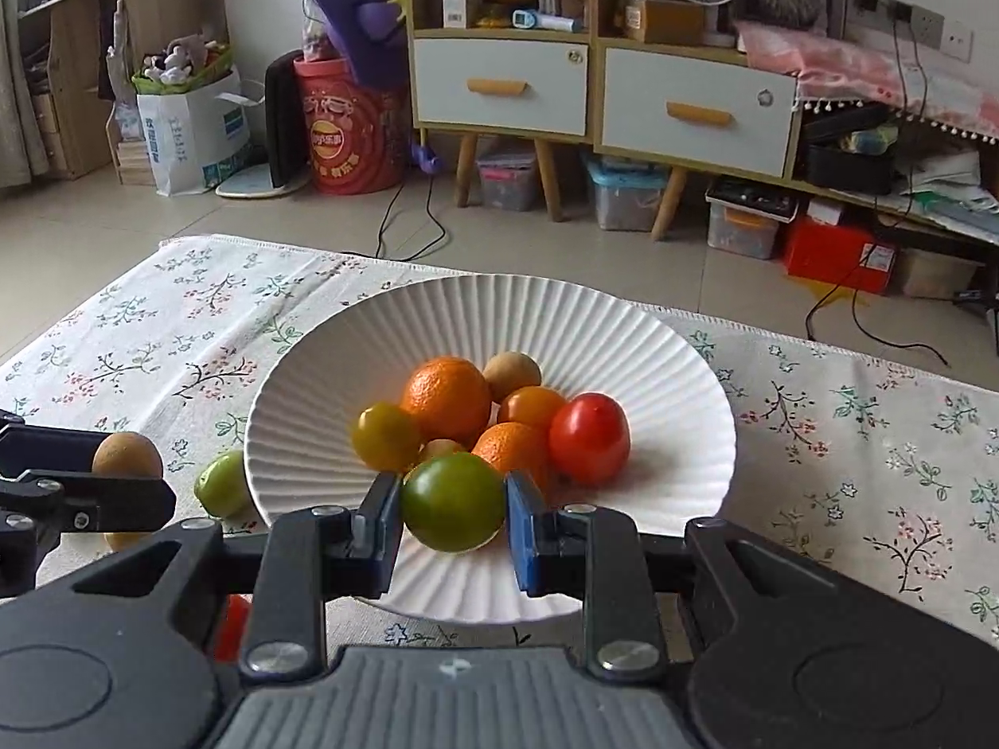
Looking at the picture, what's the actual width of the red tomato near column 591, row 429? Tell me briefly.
Just about 3.2 cm.

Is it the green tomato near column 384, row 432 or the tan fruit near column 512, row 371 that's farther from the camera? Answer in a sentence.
The tan fruit is the farther one.

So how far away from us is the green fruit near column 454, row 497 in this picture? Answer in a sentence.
Its depth is about 12.7 cm.

